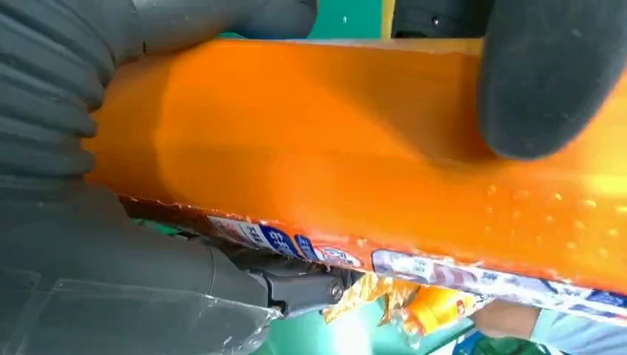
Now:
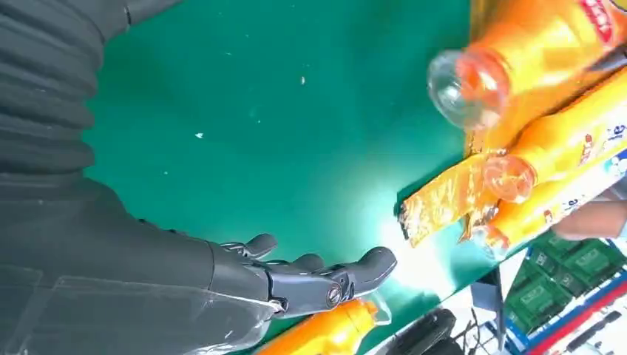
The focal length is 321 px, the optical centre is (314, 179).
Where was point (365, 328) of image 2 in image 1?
out of view
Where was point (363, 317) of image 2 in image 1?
out of view
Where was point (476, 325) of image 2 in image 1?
out of view
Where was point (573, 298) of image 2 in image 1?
out of view
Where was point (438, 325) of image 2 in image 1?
out of view
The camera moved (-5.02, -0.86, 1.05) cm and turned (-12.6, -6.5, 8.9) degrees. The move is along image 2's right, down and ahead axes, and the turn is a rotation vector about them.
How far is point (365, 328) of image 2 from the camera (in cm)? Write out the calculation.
In image 1: out of view, so can't triangulate
Estimated depth ≈ 45.3 cm
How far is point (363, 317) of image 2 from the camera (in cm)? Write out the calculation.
In image 1: out of view, so can't triangulate
Estimated depth ≈ 45.3 cm
